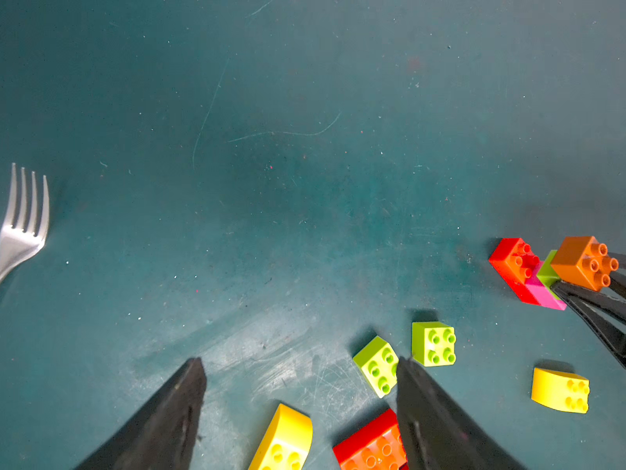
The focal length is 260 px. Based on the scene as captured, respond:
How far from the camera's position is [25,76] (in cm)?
18.1

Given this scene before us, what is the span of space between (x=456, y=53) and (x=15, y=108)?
391 mm

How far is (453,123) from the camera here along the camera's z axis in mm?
275

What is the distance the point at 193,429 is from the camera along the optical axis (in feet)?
0.288

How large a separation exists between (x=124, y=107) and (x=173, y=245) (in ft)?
0.354

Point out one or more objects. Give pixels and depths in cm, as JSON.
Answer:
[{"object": "orange-brown square", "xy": [583, 262], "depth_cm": 21.8}, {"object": "metal fork", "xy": [19, 237], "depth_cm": 17.4}, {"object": "lime green brick", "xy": [548, 272], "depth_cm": 24.7}, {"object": "red brick", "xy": [512, 260], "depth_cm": 26.4}]

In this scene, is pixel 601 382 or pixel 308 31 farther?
pixel 601 382

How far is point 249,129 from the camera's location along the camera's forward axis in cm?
22.2

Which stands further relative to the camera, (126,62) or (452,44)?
(452,44)

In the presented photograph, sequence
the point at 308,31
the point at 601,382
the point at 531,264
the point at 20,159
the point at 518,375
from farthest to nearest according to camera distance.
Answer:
the point at 601,382 > the point at 518,375 > the point at 531,264 > the point at 308,31 > the point at 20,159

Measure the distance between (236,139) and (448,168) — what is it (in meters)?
0.209

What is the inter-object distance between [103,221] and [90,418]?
134 millimetres

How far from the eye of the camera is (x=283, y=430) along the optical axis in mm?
209

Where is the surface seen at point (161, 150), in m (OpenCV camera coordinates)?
(-0.121, -0.063, 0.204)

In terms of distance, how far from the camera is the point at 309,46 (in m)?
0.238

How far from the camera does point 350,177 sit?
245mm

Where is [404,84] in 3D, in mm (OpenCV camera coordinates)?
(91, -141, 262)

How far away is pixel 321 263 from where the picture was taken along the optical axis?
0.771ft
